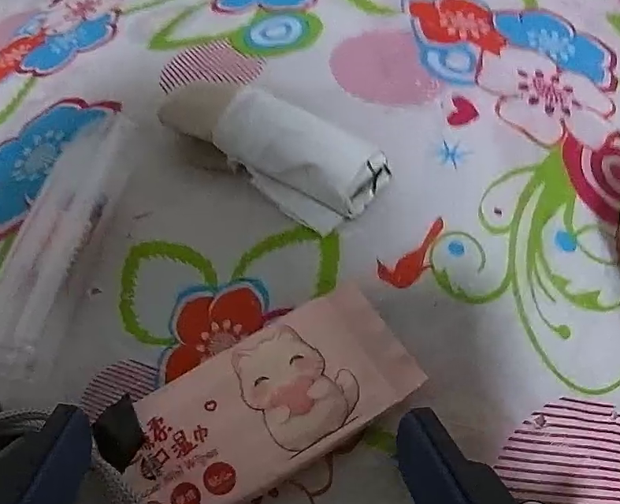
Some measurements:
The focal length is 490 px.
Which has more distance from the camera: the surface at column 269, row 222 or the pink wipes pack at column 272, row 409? the surface at column 269, row 222
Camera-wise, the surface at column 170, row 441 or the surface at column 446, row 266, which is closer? the surface at column 170, row 441
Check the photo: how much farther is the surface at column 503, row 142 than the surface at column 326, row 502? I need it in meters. 0.066 m
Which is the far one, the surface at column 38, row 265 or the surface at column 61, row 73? the surface at column 61, row 73
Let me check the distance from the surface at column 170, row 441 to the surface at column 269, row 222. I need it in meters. 0.081 m
